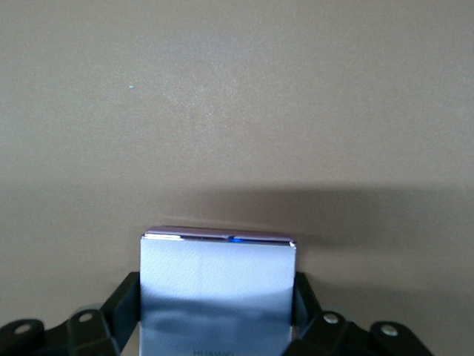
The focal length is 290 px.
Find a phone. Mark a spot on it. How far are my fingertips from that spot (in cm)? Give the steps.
Where the fingertips would meet: at (219, 283), depth ≈ 16.4 cm
Phone: at (216, 287), depth ≈ 13.2 cm
Ahead = object depth - fingertip depth = 13.2 - 16.4 = -3.2 cm
Right of the fingertips ≈ 0.1 cm
Down from the fingertips ≈ -1.0 cm
Distance = sqrt(ahead^2 + right^2 + down^2) = sqrt((-3.2)^2 + 0.1^2 + (-1.0)^2) = 3.4 cm
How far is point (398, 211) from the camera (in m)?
0.141
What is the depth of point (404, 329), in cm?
9.9
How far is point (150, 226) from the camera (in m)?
0.151
